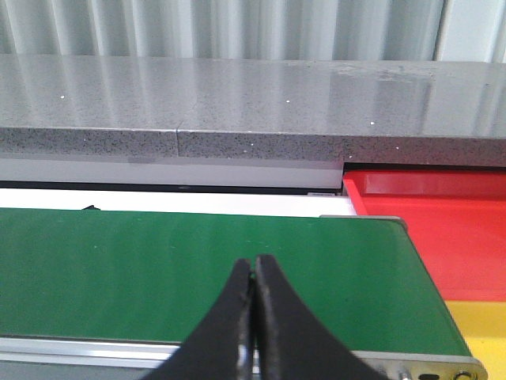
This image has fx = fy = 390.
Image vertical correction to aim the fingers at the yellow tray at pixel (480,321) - down
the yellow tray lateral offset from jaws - right by 18.2 centimeters
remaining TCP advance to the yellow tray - 16.2 centimeters
